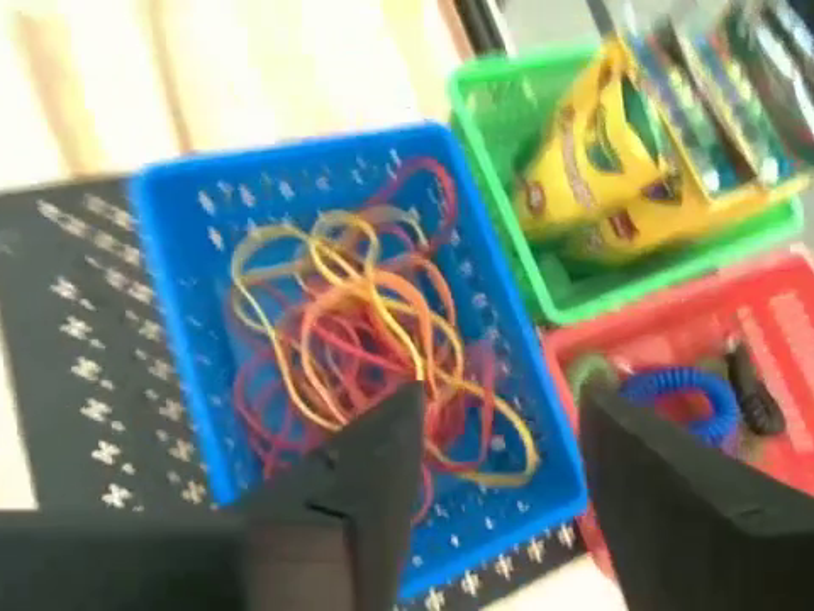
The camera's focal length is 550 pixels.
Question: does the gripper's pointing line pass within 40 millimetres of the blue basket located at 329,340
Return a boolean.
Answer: False

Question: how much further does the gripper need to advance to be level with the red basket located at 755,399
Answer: 128 millimetres.

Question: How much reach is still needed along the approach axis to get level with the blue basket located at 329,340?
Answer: 95 millimetres.

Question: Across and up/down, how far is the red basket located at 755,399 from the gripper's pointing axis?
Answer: 126 millimetres right, 73 millimetres down.

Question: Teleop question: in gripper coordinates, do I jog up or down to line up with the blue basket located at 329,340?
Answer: Down.

